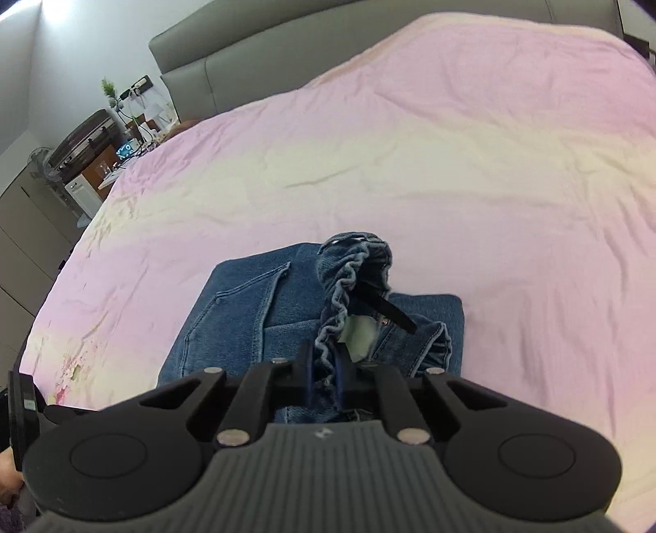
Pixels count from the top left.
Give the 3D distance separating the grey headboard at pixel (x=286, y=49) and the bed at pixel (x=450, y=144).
771 millimeters

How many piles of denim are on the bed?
Just one

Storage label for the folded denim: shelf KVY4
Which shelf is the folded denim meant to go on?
The folded denim is meant to go on shelf KVY4.

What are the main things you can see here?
A bed, a headboard, denim clothing, a black gripper, a cluttered bedside table and a small green plant

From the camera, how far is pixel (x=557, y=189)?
310 millimeters

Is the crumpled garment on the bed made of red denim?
No, the denim is blue

